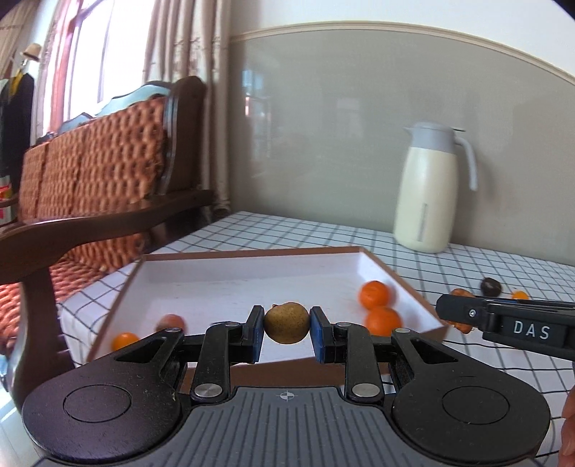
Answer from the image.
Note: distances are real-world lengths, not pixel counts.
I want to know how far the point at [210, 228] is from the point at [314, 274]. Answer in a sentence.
As the crow flies, the point at [210, 228] to the point at [314, 274] is 31.6 cm.
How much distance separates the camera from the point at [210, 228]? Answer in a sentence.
The image puts the point at [210, 228] at a depth of 61.1 cm.
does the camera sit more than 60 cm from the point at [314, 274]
No.
